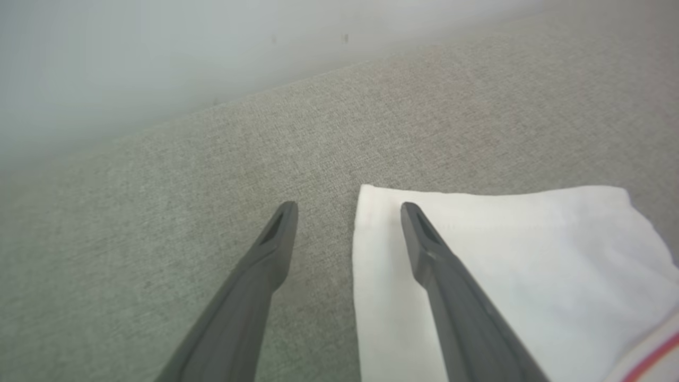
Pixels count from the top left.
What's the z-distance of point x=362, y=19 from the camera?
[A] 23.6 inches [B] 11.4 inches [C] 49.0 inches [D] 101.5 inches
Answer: [B] 11.4 inches
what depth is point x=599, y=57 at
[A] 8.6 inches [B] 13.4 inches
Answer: [A] 8.6 inches
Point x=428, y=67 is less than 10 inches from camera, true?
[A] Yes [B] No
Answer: [A] Yes
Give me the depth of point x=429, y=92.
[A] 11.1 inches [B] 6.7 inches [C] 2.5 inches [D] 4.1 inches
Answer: [B] 6.7 inches
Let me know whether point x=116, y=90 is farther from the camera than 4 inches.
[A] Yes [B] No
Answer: [A] Yes
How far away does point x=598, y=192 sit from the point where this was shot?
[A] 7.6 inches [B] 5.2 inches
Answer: [B] 5.2 inches
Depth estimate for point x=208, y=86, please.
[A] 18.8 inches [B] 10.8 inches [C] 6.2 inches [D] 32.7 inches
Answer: [B] 10.8 inches
